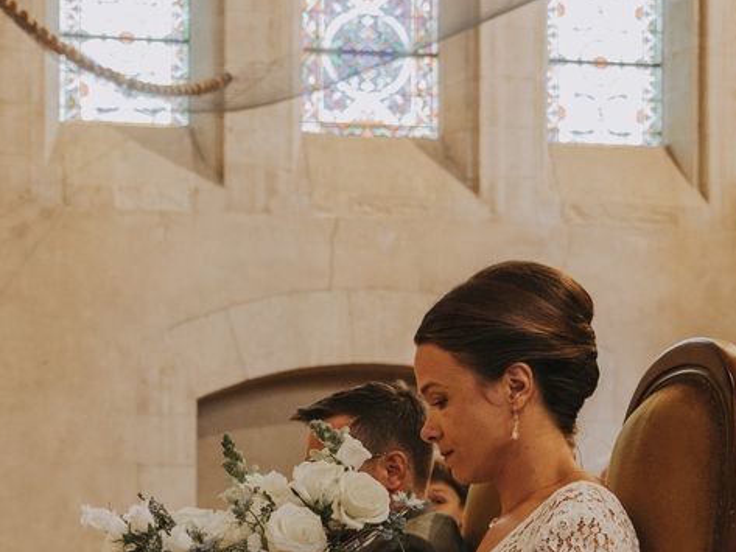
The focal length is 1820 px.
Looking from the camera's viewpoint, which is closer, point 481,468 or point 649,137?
point 481,468

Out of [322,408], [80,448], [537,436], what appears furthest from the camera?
[80,448]

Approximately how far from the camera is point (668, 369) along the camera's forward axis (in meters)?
2.64

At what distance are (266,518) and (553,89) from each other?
287 inches

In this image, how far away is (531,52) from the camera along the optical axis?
942 cm

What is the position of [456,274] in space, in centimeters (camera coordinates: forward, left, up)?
(910, -44, 1)

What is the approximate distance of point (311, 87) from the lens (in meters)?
7.46

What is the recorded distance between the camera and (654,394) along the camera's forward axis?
2.62 meters

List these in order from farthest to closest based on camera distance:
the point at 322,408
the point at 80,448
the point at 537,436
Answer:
the point at 80,448
the point at 322,408
the point at 537,436

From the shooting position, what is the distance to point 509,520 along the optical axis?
2.64 metres

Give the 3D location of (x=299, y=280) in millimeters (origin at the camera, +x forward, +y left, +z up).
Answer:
(8885, 335, -23)

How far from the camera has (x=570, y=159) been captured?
9.59 metres

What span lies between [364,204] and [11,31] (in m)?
1.92

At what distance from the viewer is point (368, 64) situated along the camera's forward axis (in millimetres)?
7130

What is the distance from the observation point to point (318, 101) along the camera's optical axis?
31.1ft

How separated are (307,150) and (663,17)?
217 cm

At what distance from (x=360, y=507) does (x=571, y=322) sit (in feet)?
1.35

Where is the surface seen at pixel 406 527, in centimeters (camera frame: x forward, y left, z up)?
(326, -7, -45)

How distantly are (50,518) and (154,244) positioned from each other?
1389mm

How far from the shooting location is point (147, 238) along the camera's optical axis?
8710 millimetres

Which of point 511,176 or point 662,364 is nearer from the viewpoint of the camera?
point 662,364

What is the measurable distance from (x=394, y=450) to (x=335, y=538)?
3.23ft

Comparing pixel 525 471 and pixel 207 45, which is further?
pixel 207 45
